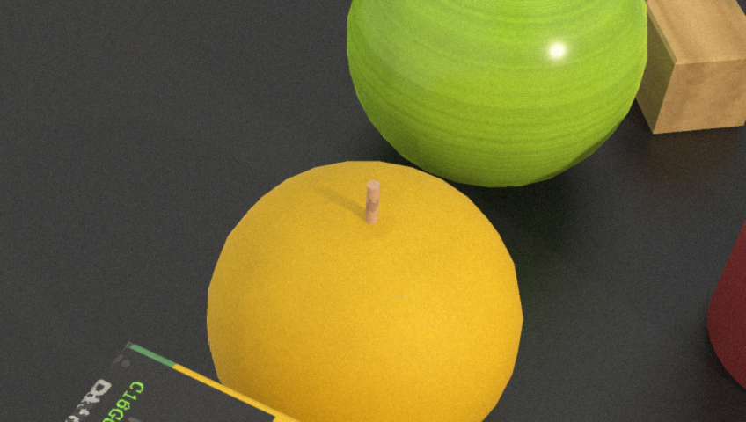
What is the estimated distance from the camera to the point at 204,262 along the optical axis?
30.1cm

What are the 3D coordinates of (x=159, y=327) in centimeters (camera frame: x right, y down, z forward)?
(-5.3, 2.9, 28.6)

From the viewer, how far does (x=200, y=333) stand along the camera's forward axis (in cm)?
28.5

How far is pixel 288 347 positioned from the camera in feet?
0.727

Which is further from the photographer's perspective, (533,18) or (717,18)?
(717,18)

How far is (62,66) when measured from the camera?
349 millimetres

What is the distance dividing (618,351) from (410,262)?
0.286 ft

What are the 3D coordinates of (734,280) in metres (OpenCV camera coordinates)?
(0.086, 0.016, 0.274)

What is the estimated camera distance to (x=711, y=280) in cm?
30.5

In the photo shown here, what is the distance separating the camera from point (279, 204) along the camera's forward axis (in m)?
0.237

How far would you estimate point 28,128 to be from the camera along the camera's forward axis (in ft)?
1.083

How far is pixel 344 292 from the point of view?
0.221m

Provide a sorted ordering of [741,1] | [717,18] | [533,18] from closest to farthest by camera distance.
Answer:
1. [533,18]
2. [717,18]
3. [741,1]

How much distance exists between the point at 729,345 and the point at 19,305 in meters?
0.175

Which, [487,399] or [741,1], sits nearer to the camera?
[487,399]

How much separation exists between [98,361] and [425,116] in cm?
9.9

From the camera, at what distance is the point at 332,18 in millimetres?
370

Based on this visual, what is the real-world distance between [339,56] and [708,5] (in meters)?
0.111

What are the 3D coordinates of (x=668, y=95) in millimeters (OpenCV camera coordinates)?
(84, -33, 329)

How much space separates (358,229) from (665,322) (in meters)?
0.106

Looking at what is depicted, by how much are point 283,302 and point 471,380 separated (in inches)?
1.58

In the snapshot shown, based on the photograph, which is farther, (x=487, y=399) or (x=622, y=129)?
(x=622, y=129)

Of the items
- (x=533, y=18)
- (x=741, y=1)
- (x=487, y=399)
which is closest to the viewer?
(x=487, y=399)
